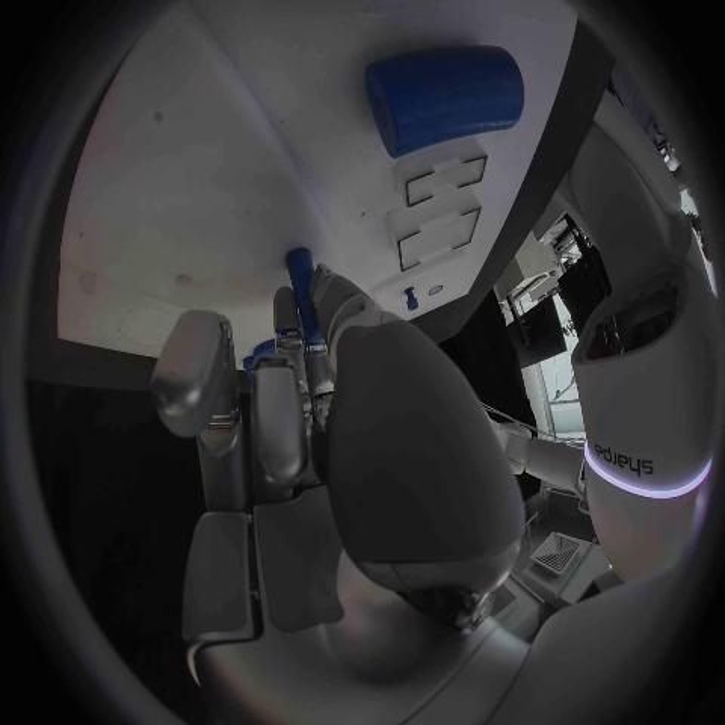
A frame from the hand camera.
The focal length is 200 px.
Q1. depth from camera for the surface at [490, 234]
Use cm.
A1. Roughly 18.4cm from the viewpoint.

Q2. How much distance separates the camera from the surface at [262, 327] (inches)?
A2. Roughly 7.8in.

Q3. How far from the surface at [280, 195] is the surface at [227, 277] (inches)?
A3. Roughly 2.2in.

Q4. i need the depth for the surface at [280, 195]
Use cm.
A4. About 7.8cm from the camera.

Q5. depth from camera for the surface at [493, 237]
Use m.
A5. Somewhere near 0.192m.

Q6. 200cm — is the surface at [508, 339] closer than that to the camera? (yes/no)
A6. Yes.

